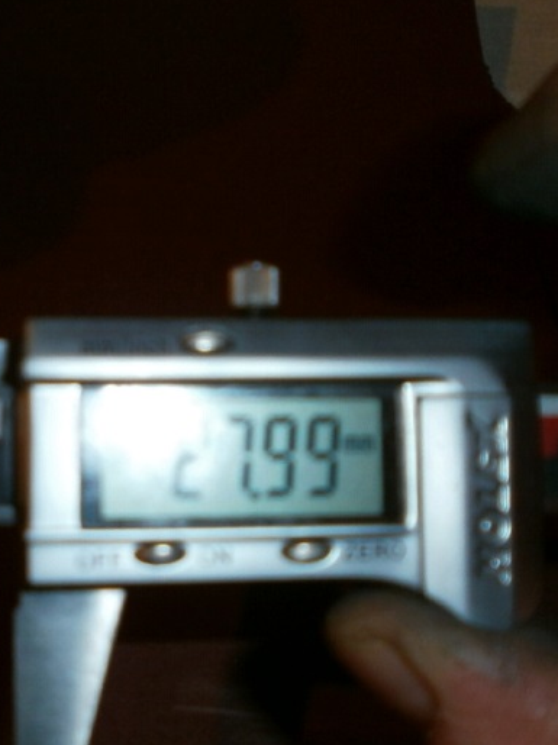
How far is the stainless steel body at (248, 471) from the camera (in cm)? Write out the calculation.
Edge pixels: (21, 468), (535, 474)
Actual size: about 6.1 cm
Apparent size = sqrt((535 - 21)^2 + (474 - 468)^2) = 514 px
Focal length: about 1130 px
Depth = focal length * actual size / apparent size = 1130 * 6.1 / 514 = 13.4 cm
